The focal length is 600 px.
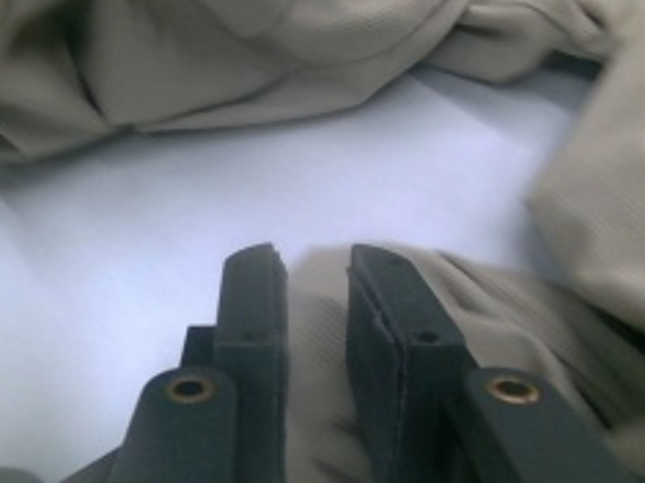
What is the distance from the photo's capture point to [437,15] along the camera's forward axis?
17.7 cm

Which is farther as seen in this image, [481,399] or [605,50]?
[605,50]

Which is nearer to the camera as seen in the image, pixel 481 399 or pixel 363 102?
pixel 481 399

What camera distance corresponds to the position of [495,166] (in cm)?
18.1

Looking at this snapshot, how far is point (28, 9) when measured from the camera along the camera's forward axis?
132mm

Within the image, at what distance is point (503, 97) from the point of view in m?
0.199

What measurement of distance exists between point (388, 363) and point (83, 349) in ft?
0.300

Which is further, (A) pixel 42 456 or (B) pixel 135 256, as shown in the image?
(B) pixel 135 256

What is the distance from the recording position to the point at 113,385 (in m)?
0.136

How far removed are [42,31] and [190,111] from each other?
45 millimetres

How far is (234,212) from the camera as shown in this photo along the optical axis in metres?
0.166

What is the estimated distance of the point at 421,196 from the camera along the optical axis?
0.569ft

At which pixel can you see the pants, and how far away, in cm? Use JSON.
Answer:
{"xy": [297, 12], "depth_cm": 15.7}

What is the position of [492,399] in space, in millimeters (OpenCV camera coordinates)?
(19, 18, 68)

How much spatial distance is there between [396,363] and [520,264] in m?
0.093

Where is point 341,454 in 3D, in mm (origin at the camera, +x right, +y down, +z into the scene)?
(3, 37, 103)

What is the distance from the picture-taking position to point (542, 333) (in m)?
0.118

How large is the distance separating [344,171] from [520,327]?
3.01 inches
